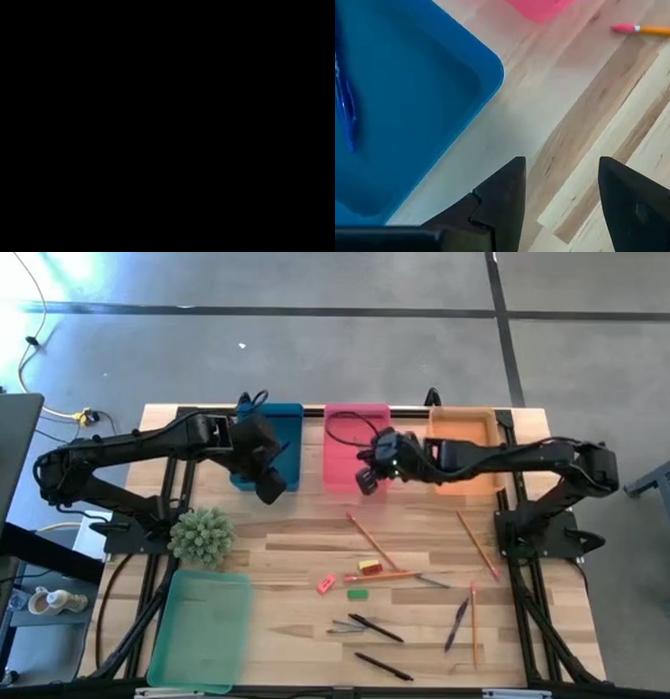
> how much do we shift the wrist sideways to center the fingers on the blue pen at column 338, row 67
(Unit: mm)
left 187
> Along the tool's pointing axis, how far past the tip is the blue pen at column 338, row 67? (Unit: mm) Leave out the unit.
146
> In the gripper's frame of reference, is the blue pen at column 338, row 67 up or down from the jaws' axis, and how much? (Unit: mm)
up 17
